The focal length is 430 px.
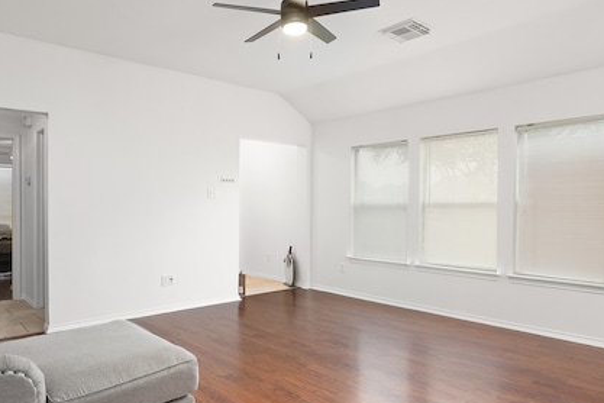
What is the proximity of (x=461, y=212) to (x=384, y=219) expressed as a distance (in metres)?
1.04

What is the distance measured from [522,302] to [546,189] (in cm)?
118

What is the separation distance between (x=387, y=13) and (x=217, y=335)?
327cm

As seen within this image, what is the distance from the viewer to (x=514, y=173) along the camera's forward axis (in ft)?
15.3

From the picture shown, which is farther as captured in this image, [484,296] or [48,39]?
[484,296]

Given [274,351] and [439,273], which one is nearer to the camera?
[274,351]

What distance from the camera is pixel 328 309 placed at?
5.30 metres

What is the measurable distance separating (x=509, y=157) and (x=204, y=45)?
11.0ft

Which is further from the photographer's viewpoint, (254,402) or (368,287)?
(368,287)

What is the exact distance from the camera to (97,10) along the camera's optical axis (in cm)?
344

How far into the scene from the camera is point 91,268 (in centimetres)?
432

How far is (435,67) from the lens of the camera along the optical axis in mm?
4682

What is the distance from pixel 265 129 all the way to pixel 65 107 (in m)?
2.61

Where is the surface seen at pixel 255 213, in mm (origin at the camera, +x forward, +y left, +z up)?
(7566, 846, -227)

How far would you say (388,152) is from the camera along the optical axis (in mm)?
5874

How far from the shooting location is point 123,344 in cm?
205

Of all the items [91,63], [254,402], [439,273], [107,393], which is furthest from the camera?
[439,273]

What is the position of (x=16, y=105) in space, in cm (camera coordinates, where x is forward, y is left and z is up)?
(389, 271, 91)

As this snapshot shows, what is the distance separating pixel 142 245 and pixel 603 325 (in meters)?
4.64

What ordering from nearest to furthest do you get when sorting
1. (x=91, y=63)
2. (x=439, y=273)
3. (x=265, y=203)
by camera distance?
(x=91, y=63) → (x=439, y=273) → (x=265, y=203)

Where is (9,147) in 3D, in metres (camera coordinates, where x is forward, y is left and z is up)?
(7.93, 5.68, 1.05)

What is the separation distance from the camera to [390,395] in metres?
2.90

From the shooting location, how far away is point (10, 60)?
151 inches
